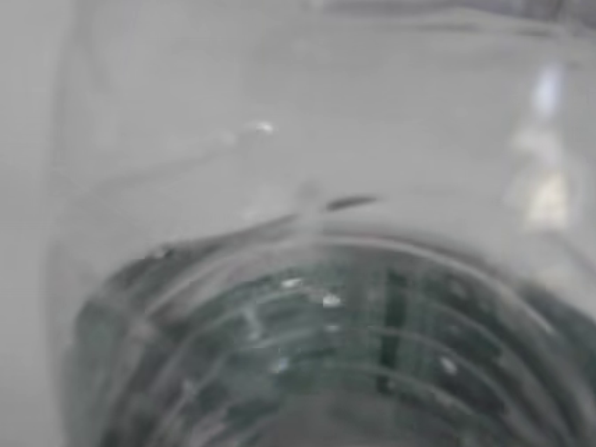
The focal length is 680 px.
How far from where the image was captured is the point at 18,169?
0.899 feet

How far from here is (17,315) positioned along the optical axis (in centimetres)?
20.6

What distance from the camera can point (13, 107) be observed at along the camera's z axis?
31.6 cm

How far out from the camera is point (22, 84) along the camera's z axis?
33.9 cm
